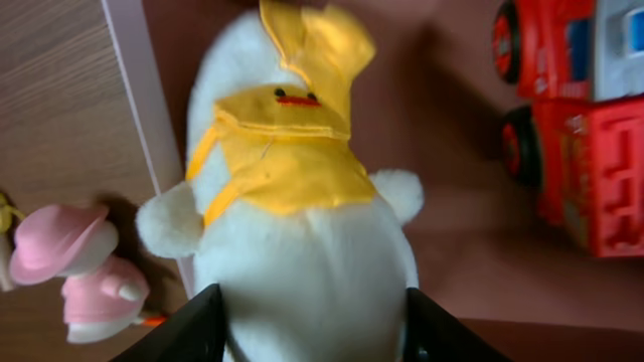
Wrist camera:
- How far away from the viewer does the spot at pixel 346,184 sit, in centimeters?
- approx. 9.2 centimeters
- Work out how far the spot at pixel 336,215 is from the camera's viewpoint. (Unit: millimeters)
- approx. 85 millimeters
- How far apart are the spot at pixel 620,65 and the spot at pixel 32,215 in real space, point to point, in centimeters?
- approx. 29.7 centimeters
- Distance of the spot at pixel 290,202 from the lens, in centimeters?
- approx. 8.7 centimeters
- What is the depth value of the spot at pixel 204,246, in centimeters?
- approx. 9.6 centimeters
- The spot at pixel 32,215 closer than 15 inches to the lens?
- yep
